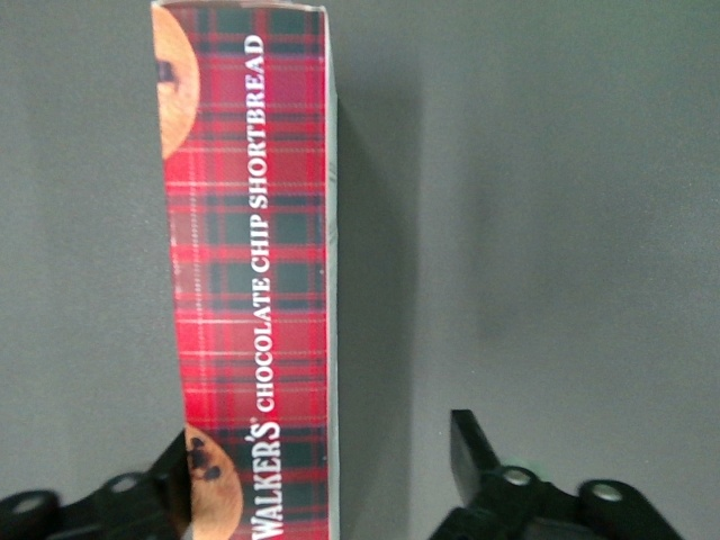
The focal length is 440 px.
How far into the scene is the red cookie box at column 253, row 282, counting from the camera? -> 0.113 metres.
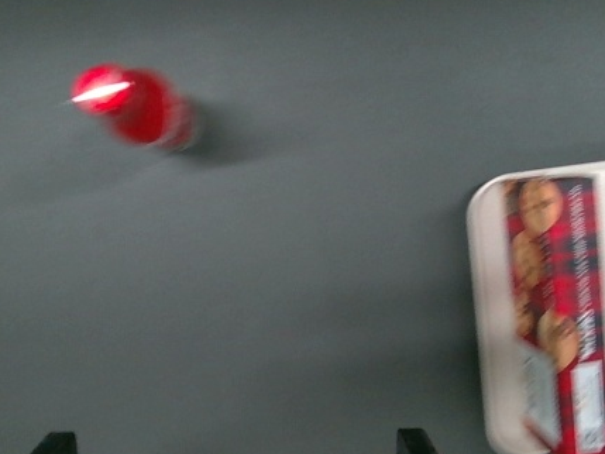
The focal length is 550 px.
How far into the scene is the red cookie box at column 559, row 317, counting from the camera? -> 0.381 metres.
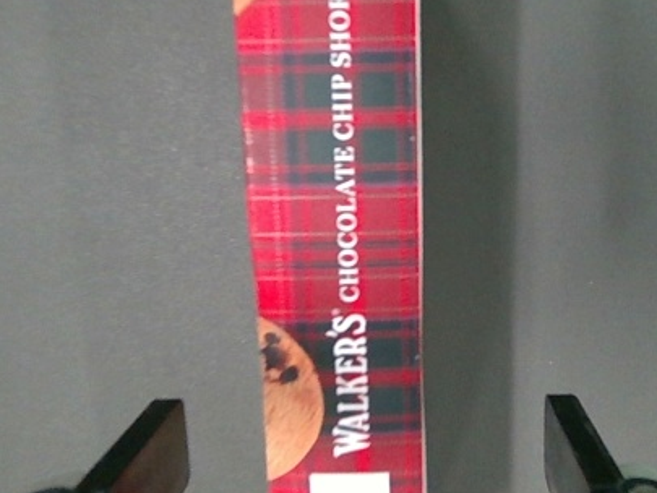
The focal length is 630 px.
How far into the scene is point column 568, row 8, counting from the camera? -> 0.205 metres.
